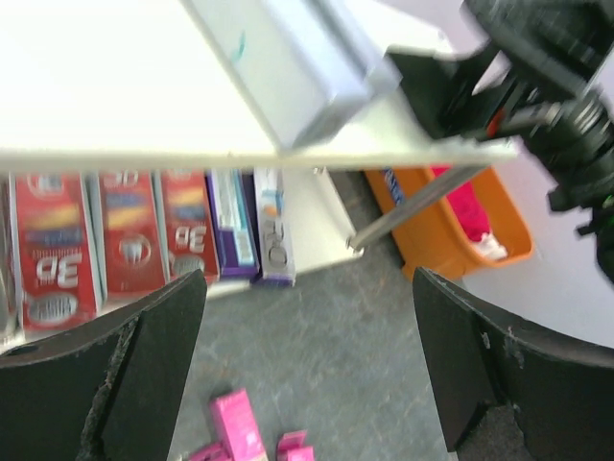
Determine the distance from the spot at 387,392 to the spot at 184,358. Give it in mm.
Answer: 556
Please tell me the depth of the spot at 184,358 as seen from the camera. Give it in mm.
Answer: 126
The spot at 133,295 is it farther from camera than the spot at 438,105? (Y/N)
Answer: Y
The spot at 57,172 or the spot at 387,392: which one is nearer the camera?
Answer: spot at 57,172
